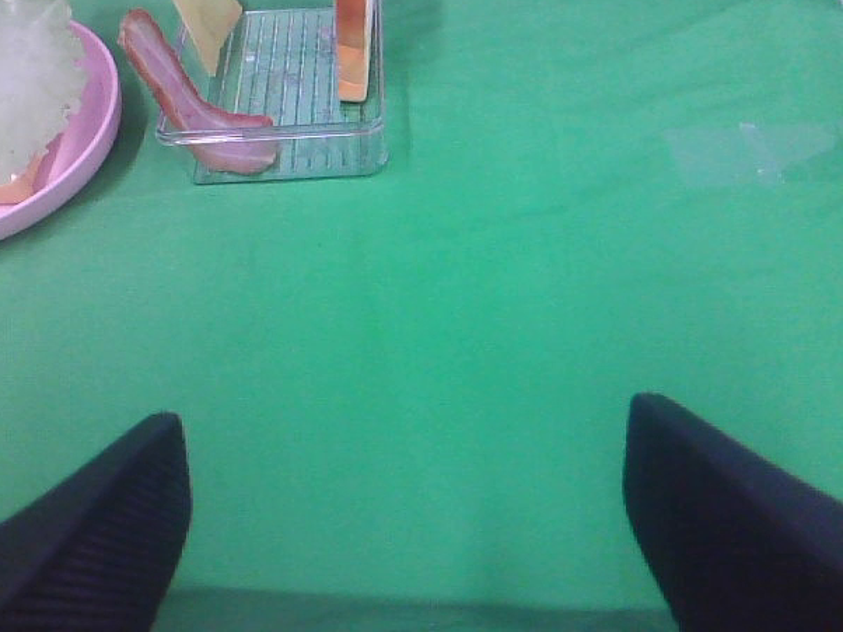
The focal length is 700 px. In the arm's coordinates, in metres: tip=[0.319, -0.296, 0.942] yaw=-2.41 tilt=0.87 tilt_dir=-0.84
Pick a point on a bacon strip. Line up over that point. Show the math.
Bacon strip: at (140, 39)
Spot straight below the gripper: (381, 576)
Error right in the image ~ -0.132 m
Error up in the image ~ 0.265 m
Image right, in the arm's axes = (cos(yaw), sin(yaw)) = (cos(-2.41), sin(-2.41)) = (-0.744, -0.668)
Image up, in the arm's axes = (-sin(yaw), cos(yaw)) = (0.668, -0.744)
Move = error right * image right + error up * image up = -0.132 * (-0.744, -0.668) + 0.265 * (0.668, -0.744) = (0.275, -0.109) m
New position = tip + move = (0.319, -0.296) + (0.275, -0.109) = (0.594, -0.405) m
Distance to move = sqrt(0.275**2 + (-0.109)**2) = 0.296 m
Already lined up (within 0.02 m)? 0.296 >= 0.02, so no
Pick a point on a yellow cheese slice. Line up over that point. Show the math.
Yellow cheese slice: at (209, 9)
Spot straight below the gripper: (381, 576)
Error right in the image ~ -0.118 m
Error up in the image ~ 0.357 m
Image right, in the arm's axes = (cos(yaw), sin(yaw)) = (cos(-2.41), sin(-2.41)) = (-0.744, -0.668)
Image up, in the arm's axes = (-sin(yaw), cos(yaw)) = (0.668, -0.744)
Move = error right * image right + error up * image up = -0.118 * (-0.744, -0.668) + 0.357 * (0.668, -0.744) = (0.326, -0.187) m
New position = tip + move = (0.319, -0.296) + (0.326, -0.187) = (0.645, -0.483) m
Distance to move = sqrt(0.326**2 + (-0.187)**2) = 0.376 m
Already lined up (within 0.02 m)? 0.376 >= 0.02, so no
